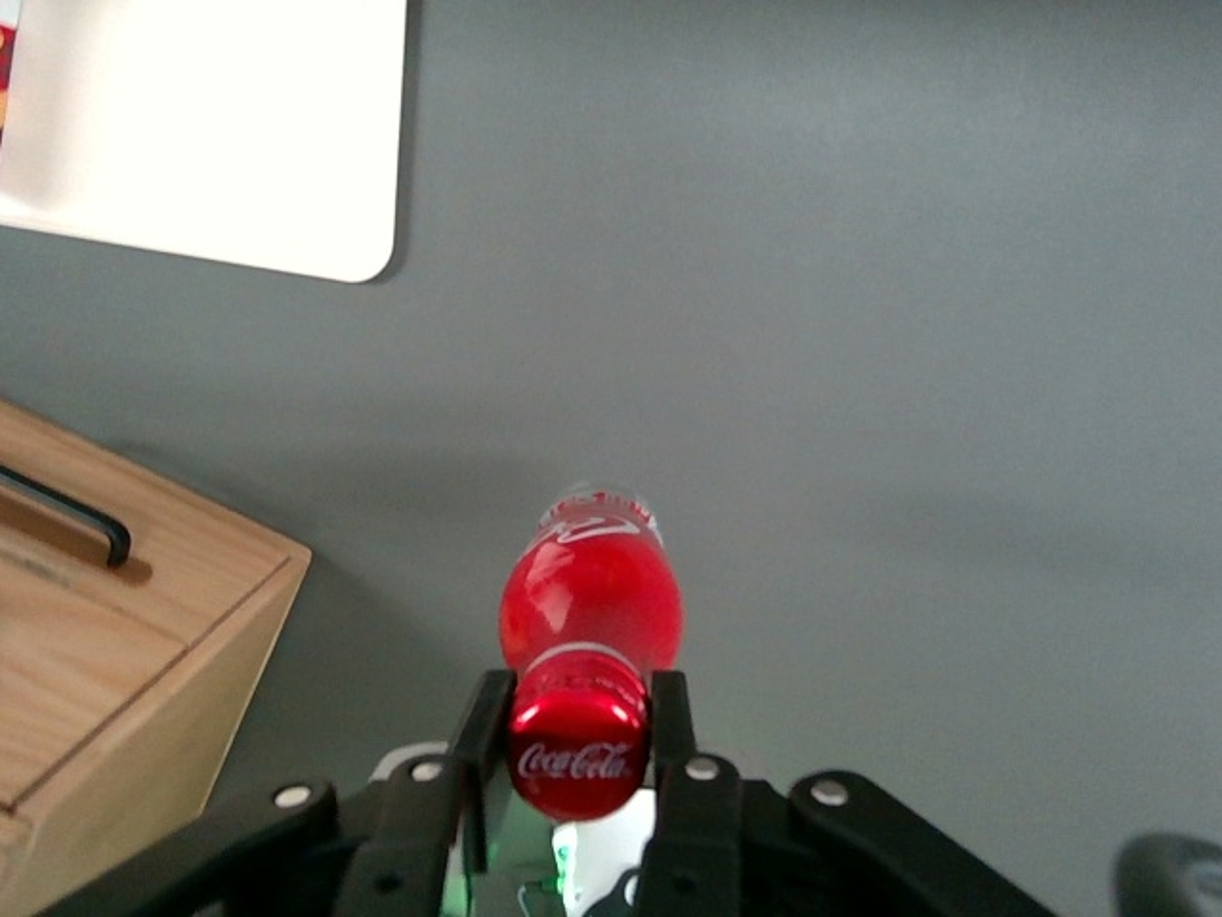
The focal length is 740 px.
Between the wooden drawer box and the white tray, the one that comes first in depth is the wooden drawer box.
